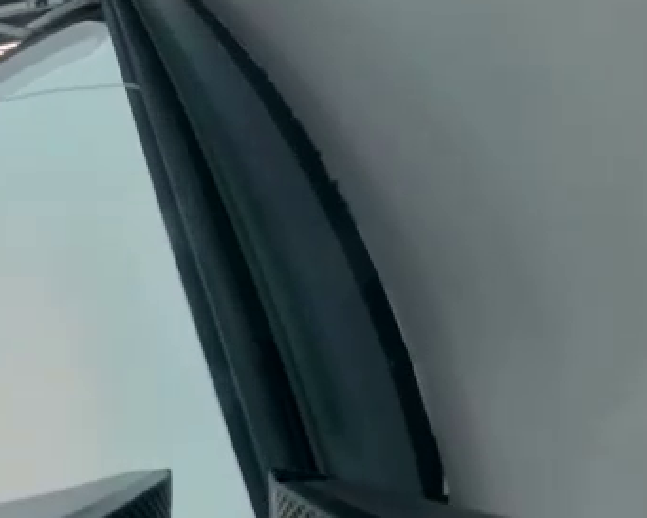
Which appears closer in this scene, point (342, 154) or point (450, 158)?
point (450, 158)

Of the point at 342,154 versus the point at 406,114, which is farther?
the point at 342,154

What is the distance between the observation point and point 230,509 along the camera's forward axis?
182 millimetres

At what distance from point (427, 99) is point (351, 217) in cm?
11.2

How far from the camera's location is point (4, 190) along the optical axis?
0.747 feet

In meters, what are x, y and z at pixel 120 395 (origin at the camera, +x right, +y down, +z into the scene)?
(-0.176, 0.118, 0.190)

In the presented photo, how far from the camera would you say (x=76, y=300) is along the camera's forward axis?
8.27 inches

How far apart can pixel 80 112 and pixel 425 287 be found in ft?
1.534

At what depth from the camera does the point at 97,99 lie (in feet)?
1.041

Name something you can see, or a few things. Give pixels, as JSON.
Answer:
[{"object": "bar", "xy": [257, 272]}]

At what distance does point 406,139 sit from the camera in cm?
22.2

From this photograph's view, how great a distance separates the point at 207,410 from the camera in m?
0.212

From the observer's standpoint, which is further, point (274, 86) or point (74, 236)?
point (274, 86)

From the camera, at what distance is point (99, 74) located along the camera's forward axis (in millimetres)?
339

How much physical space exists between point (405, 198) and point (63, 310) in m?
0.325

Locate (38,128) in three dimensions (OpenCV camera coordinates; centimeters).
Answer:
(-37.3, -22.2, 27.7)

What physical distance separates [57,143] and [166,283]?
26.9 cm

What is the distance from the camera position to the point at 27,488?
0.385 ft
